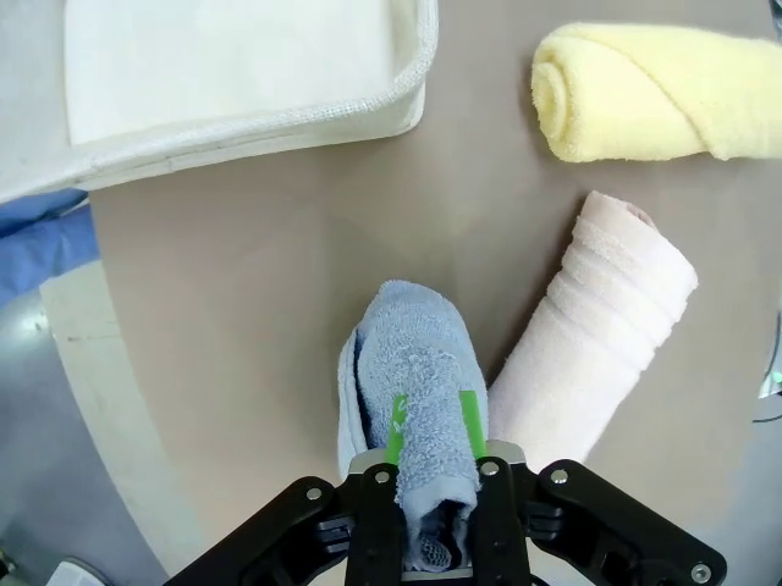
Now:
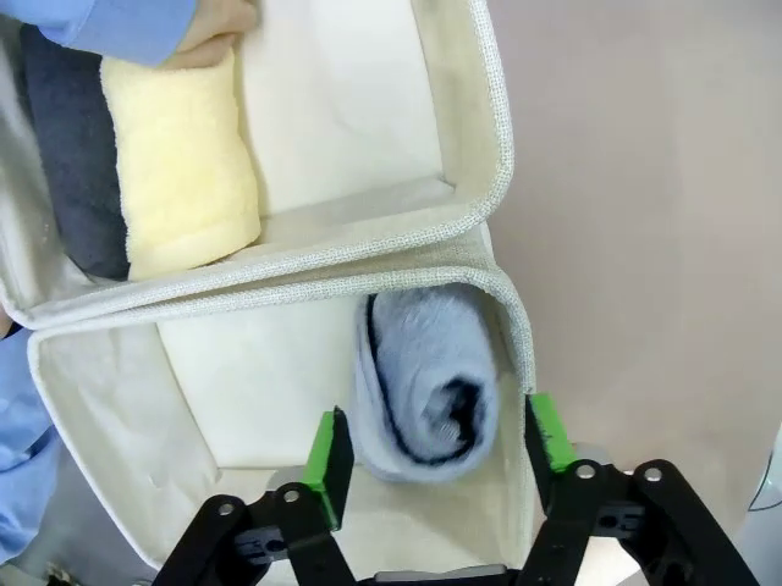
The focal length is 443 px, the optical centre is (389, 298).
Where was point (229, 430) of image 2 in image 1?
[98, 107]
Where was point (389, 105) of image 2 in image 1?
out of view
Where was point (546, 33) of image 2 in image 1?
out of view
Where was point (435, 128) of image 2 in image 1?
out of view
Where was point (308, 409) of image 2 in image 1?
[188, 58]
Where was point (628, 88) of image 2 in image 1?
out of view
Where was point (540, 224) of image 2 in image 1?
out of view
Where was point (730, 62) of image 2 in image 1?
out of view
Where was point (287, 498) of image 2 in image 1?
on the gripper
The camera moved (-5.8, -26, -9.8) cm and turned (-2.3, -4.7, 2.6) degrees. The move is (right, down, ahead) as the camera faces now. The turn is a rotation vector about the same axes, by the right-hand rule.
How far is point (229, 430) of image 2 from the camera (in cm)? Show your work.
Match in image 1: (98, 107)
Lens distortion: too large to triangulate
Depth ≈ 36.6 cm
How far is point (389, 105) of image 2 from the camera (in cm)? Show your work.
Match in image 1: out of view, so can't triangulate
Depth ≈ 26.6 cm
